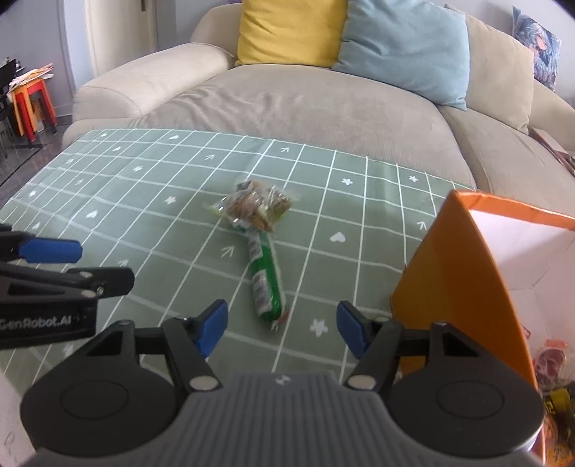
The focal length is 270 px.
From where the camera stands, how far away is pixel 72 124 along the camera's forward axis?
0.533m

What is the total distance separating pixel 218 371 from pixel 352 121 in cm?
46.2

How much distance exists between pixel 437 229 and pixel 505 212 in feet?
0.193

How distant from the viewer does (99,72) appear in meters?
1.488

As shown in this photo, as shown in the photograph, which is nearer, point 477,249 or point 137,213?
point 477,249

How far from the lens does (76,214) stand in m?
0.266

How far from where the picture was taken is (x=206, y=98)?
513 millimetres

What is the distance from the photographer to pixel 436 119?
1.756 feet

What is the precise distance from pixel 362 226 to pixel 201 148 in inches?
10.17

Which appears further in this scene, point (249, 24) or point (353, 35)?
point (249, 24)

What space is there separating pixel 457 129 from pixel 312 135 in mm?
417

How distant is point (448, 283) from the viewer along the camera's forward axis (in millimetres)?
130

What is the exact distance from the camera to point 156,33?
1.861 m

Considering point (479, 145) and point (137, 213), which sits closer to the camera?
point (137, 213)

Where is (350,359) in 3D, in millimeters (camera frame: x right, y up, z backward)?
(48, -86, -179)

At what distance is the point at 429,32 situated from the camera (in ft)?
1.824

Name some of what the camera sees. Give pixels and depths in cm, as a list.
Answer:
- orange box [464,273]: 11.6 cm
- green tube-shaped snack pack [266,280]: 19.7 cm

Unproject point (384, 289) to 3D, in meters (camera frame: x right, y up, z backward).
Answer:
(0.087, -0.042, -0.221)
